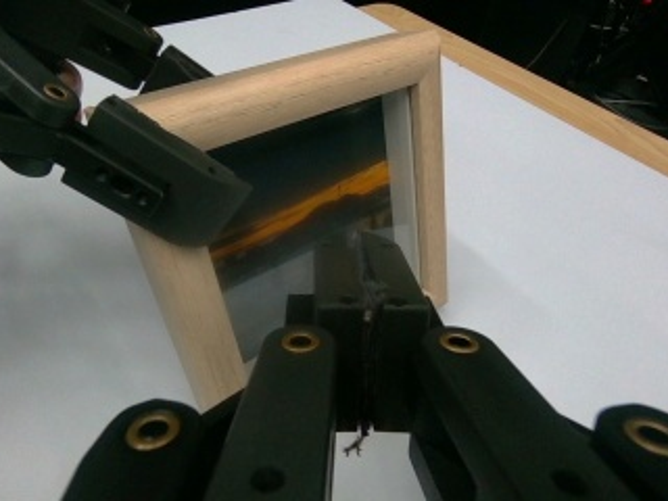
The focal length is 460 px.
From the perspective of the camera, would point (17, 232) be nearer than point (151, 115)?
No

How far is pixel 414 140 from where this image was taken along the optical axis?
0.175 m

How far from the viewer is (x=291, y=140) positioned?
142mm

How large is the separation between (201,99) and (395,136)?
0.295ft

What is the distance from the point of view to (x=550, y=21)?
4.371ft

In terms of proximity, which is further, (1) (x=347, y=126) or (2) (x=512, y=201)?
(2) (x=512, y=201)

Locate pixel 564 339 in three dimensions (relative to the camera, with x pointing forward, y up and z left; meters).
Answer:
(0.226, -0.043, -0.112)

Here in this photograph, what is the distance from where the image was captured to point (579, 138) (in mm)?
358

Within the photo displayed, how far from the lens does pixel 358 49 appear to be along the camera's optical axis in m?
0.146

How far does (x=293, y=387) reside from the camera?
2.38 inches

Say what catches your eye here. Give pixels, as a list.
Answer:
- glass [316,209]

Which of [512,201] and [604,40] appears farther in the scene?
[604,40]

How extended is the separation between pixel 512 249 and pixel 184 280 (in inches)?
7.85

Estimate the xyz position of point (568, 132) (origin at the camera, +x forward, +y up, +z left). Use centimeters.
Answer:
(36.4, 9.2, -18.3)

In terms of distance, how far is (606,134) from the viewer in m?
0.407

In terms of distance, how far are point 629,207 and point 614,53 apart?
1650mm

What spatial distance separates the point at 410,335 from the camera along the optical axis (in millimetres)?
77
